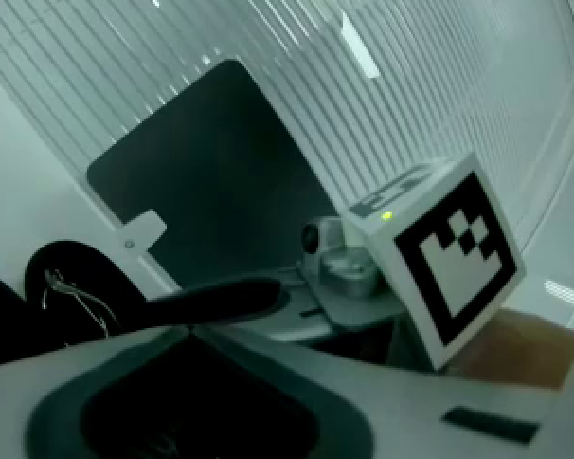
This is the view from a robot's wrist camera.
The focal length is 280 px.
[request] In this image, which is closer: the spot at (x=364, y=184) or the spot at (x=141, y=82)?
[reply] spot at (x=141, y=82)
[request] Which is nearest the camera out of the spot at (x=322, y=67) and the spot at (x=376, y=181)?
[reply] spot at (x=322, y=67)
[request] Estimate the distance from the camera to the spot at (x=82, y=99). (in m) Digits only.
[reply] 0.245
